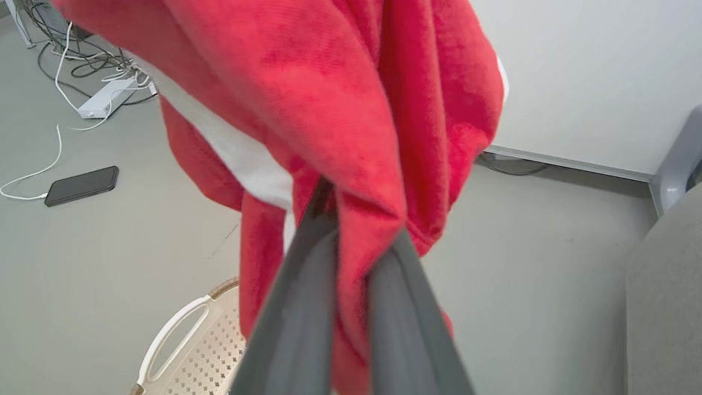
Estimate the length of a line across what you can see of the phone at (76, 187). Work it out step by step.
Actual size ≈ 19.5 cm
Edge pixels: (37, 198), (117, 177)
Apparent size = sqrt((117 - 37)^2 + (198 - 177)^2) = 83 px
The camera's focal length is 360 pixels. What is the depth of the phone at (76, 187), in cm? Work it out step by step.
Depth = focal length * actual size / apparent size = 360 * 19.5 / 83 = 84.6 cm
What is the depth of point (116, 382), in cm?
52.5
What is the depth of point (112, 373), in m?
0.535
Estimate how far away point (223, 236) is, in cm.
71.6
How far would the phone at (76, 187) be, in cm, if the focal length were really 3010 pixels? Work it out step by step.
Depth = focal length * actual size / apparent size = 3010 * 19.5 / 83 = 707.2 cm
